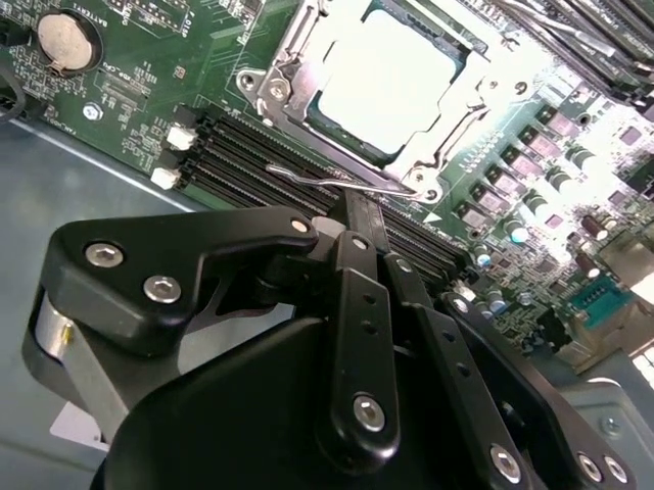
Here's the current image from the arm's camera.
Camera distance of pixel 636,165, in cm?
17.7 cm
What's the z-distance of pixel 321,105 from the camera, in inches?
6.3 in
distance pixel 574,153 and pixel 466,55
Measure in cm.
6.8 cm
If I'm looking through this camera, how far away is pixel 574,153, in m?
0.175 m
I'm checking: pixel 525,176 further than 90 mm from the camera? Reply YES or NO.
YES
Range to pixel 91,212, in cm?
16.0 cm
